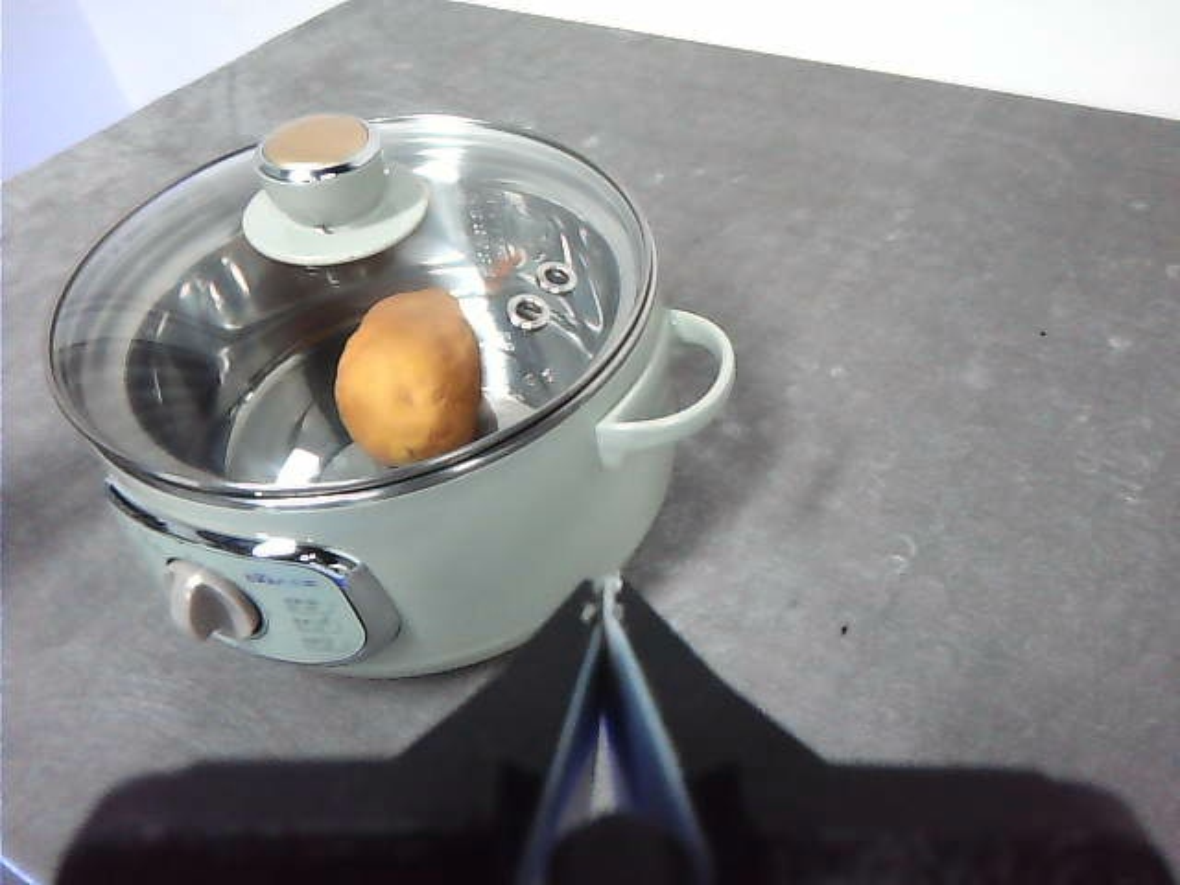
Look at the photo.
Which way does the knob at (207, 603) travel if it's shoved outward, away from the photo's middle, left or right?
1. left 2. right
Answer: 1
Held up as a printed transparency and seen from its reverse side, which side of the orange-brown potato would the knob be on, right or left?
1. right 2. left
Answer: 1
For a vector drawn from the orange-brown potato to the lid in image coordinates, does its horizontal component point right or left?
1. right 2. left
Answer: 2
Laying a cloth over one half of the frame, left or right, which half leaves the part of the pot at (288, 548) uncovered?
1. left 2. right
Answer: 2
